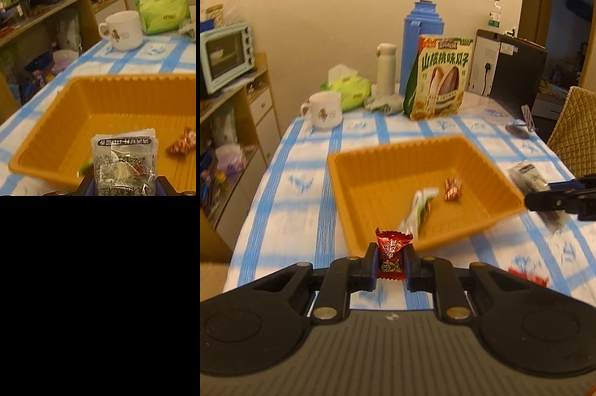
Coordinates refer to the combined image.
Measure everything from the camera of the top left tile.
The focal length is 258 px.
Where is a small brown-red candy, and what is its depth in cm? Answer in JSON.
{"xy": [183, 143], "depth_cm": 34.4}
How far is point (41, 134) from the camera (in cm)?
36.3
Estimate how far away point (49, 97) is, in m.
0.55
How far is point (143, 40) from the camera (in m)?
0.67
